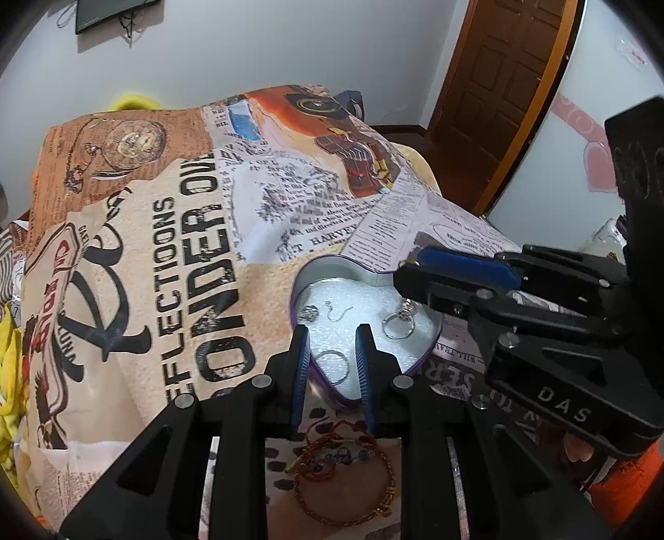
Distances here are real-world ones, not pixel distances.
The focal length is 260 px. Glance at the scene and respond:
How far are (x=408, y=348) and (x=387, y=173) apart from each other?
286 millimetres

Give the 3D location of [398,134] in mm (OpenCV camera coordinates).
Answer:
(543, -1109, 1855)

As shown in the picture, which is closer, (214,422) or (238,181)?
(214,422)

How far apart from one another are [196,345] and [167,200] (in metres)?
0.152

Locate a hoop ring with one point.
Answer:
[331,366]

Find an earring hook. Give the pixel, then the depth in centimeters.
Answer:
(336,318), 16.5 centimeters

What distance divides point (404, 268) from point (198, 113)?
647mm

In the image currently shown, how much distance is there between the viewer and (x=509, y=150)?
0.842 m

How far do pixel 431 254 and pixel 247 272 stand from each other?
12.9 centimetres

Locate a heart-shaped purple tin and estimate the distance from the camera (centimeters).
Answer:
(434, 338), 14.7 centimeters

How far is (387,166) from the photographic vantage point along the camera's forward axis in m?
0.369

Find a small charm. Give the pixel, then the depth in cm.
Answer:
[310,313], 16.4 cm

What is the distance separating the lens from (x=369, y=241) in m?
0.232

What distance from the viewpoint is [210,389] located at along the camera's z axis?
139 millimetres

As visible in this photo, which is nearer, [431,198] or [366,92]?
[431,198]

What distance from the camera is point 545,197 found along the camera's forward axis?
0.802 metres

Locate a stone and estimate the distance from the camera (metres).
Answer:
(398,323), 0.161 metres

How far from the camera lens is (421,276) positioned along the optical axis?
11.7cm

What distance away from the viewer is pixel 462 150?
165.5 cm

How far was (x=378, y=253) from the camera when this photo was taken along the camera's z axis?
225mm

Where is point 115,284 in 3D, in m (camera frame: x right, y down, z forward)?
(-0.179, 0.012, 0.157)

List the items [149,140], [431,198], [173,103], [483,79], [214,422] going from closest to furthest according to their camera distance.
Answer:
[214,422] → [431,198] → [149,140] → [173,103] → [483,79]
